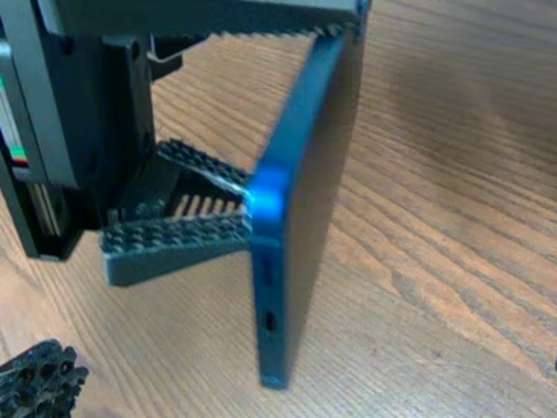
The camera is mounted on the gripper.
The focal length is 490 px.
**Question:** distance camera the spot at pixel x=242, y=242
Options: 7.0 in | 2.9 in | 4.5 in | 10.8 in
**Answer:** 7.0 in

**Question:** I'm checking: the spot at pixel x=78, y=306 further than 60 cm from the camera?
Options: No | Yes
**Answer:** No

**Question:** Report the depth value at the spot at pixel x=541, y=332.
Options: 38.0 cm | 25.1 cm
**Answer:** 25.1 cm

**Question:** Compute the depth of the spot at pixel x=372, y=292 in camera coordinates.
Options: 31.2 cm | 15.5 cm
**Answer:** 31.2 cm

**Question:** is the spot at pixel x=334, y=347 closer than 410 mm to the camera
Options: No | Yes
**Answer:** Yes

